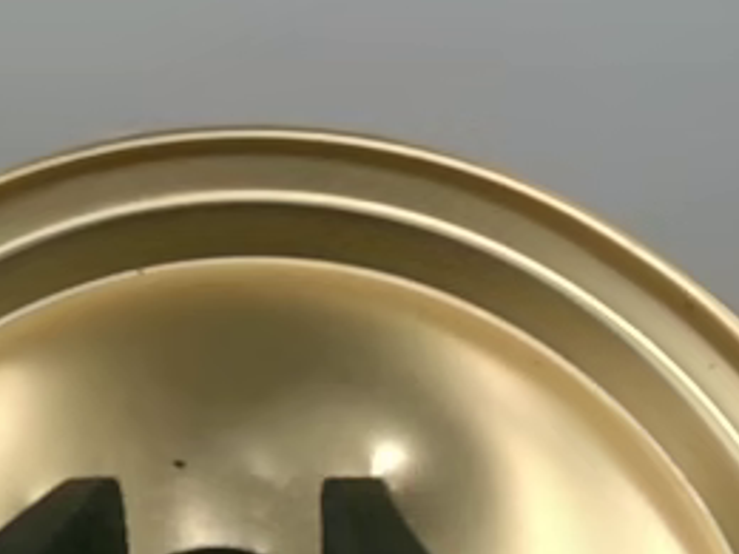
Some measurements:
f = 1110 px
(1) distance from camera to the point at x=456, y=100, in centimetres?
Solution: The z-distance from the camera to the point at x=456, y=100 is 38.8 cm.
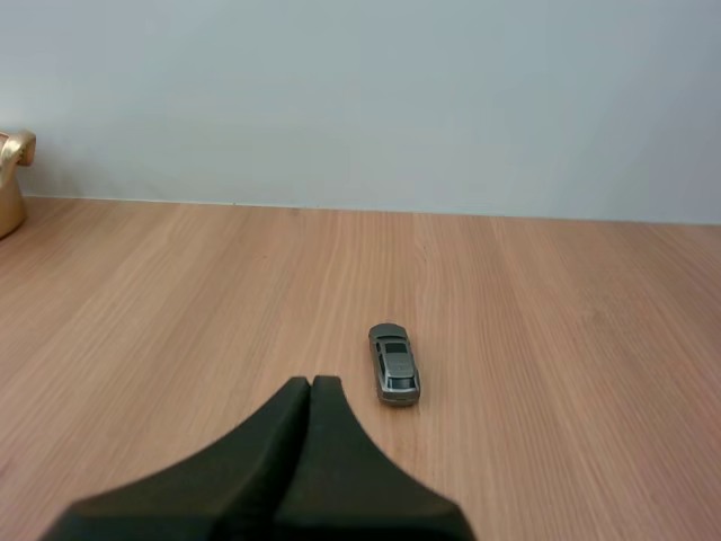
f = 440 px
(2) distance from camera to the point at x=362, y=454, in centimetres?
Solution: The z-distance from the camera to the point at x=362, y=454 is 7.4 cm.
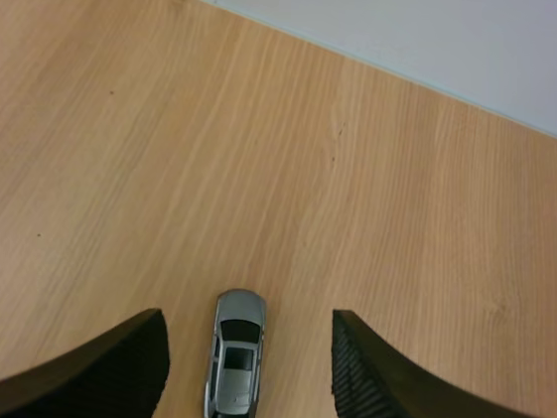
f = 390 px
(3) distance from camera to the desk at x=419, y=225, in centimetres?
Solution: The z-distance from the camera to the desk at x=419, y=225 is 25.7 cm.
